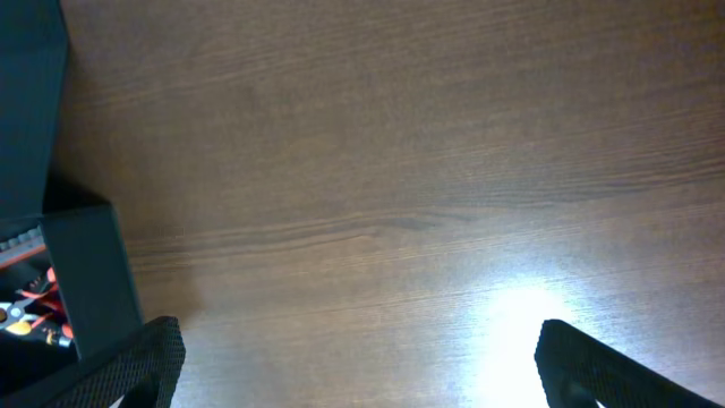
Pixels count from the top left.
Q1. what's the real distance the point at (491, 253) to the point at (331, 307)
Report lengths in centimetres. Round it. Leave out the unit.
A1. 17

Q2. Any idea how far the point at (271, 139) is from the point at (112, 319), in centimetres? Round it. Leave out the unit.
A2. 23

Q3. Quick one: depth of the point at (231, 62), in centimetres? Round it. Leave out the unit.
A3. 36

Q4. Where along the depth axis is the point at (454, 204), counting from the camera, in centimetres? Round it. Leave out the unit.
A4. 36

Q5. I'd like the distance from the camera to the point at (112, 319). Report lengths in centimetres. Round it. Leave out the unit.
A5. 36

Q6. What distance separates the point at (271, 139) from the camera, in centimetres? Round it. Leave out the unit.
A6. 36

